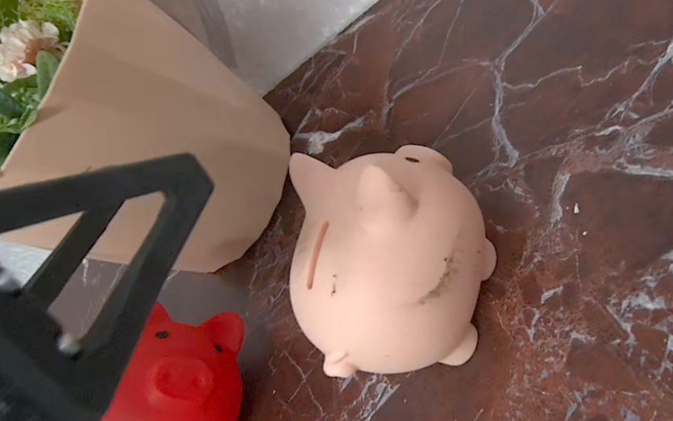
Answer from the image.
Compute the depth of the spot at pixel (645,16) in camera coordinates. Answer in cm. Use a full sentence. The spot at pixel (645,16) sits 29.5cm from the camera.
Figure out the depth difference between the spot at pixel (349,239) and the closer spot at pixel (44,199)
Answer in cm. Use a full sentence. The extra depth of the spot at pixel (349,239) over the spot at pixel (44,199) is 9.2cm.
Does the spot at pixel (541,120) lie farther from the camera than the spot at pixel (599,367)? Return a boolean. true
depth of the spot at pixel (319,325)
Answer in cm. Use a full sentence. Judging by eye, the spot at pixel (319,325) is 27.5cm from the camera.
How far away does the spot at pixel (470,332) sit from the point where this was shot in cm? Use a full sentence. The spot at pixel (470,332) sits 30.6cm from the camera.
